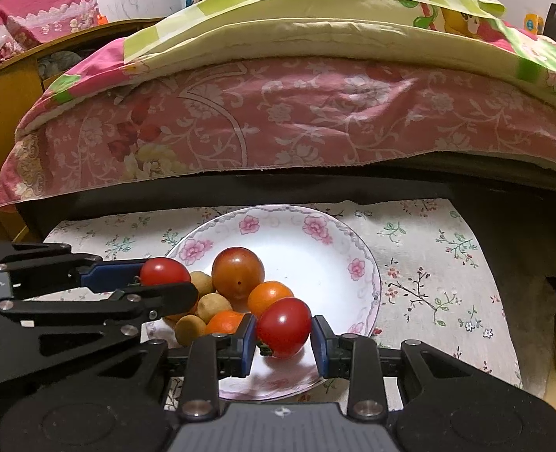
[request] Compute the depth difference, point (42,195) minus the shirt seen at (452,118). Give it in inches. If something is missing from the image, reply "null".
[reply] null
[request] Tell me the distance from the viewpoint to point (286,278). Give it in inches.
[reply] Maybe 9.6 inches.
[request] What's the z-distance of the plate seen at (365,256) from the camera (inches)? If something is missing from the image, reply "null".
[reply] Approximately 8.6 inches.
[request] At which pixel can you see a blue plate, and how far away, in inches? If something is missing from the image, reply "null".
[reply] null
